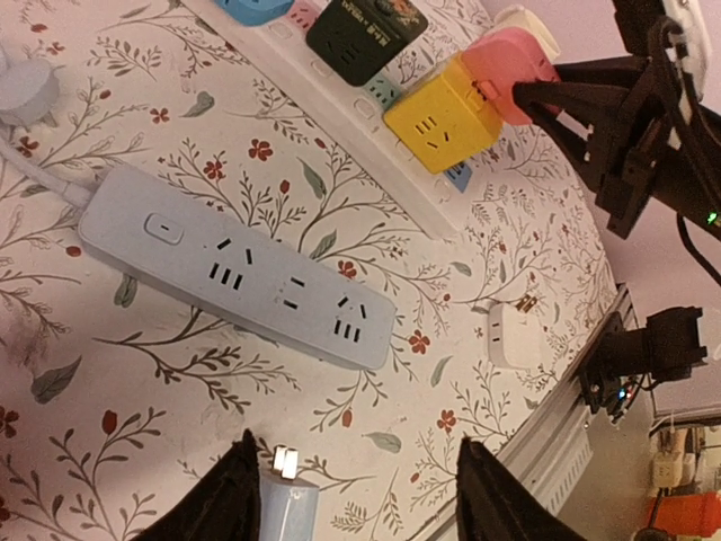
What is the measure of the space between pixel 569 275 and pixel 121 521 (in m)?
0.500

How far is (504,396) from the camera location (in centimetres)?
30.3

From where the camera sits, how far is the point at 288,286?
0.189 meters

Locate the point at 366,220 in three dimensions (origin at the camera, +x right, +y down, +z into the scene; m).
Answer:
(0.007, -0.031, 0.267)

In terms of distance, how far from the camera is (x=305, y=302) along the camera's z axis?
192mm

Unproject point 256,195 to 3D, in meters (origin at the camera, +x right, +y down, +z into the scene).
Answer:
(-0.061, -0.042, 0.223)

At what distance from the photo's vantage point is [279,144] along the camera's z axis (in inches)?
9.56

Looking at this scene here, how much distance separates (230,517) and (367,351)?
5.55 inches

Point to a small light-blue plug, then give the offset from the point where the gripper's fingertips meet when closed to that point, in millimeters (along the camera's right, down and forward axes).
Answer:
[287, 502], offset (-30, 50, 49)

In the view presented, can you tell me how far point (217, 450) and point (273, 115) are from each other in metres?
0.211

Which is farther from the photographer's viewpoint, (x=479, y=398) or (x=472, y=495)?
(x=479, y=398)

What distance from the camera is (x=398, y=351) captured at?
0.824 feet

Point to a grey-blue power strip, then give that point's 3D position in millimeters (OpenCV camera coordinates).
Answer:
[236,272], at (-57, 3, 175)

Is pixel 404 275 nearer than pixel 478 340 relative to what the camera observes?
Yes

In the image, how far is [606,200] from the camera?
177 mm

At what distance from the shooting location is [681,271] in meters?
0.501

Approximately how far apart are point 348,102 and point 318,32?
0.055m

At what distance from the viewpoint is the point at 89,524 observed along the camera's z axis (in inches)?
4.77

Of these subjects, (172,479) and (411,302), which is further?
(411,302)
